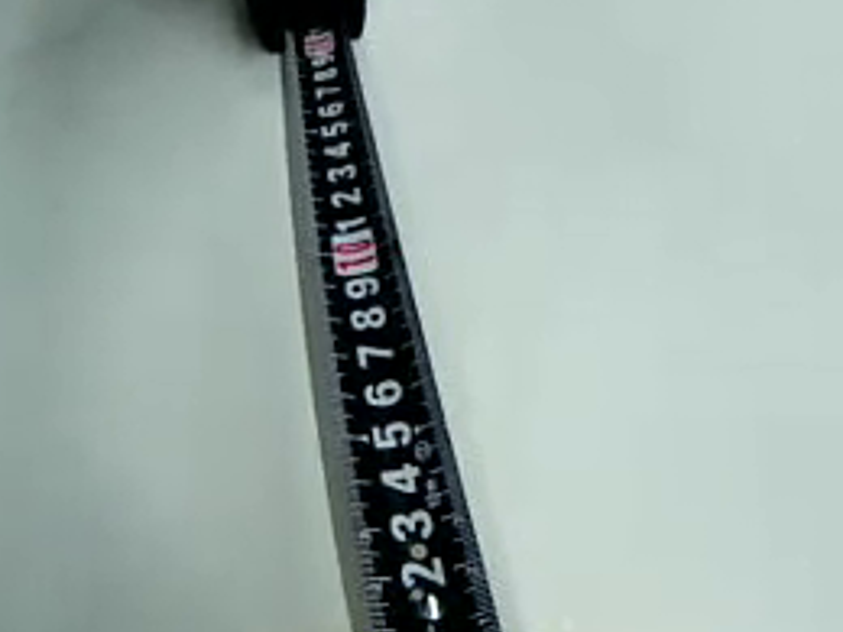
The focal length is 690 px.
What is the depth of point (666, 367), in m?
0.166
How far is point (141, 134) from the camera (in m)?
0.220
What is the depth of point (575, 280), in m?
0.180
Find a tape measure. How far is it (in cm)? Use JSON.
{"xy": [390, 461], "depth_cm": 13.9}
